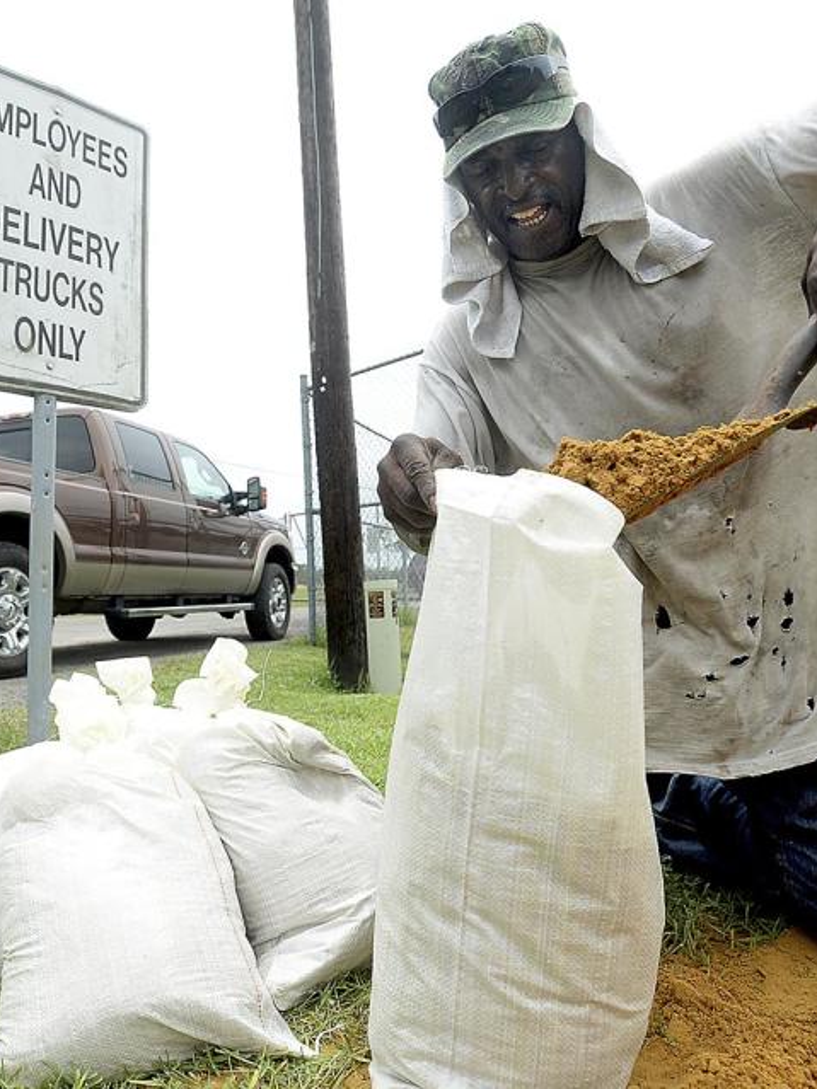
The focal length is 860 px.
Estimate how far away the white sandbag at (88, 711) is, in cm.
177.4
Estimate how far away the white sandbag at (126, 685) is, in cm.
212.5
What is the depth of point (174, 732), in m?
1.855
